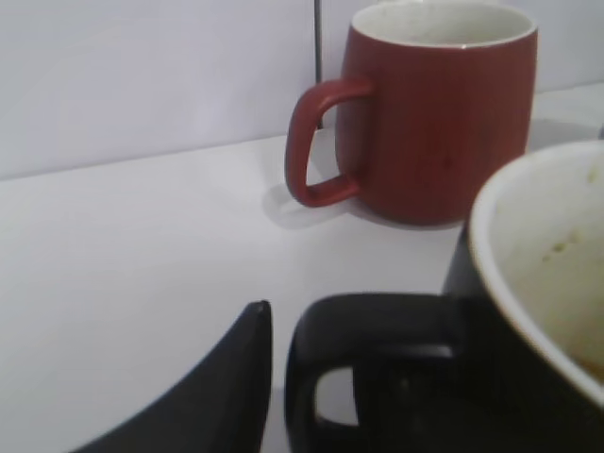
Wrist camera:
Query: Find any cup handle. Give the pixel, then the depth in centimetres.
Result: (363,362), 8.4 cm
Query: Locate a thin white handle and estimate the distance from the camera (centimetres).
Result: not in view
